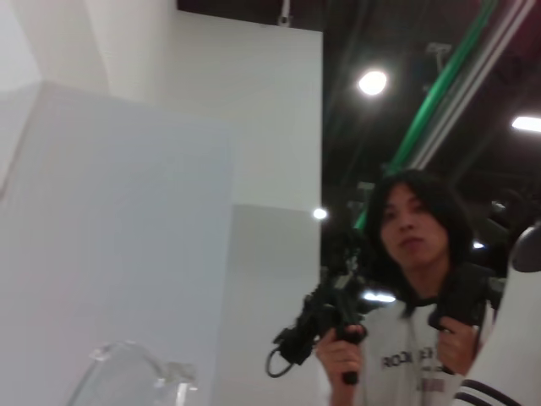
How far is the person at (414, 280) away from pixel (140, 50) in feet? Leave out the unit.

4.3

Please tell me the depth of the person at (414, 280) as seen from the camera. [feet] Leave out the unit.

3.6

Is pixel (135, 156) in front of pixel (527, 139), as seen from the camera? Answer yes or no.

Yes

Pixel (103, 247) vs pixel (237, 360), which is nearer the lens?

pixel (103, 247)

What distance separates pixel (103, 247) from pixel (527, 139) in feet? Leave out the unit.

13.5

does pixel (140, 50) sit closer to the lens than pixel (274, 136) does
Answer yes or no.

Yes

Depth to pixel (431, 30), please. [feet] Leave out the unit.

12.2

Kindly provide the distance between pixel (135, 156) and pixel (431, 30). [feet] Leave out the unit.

10.9

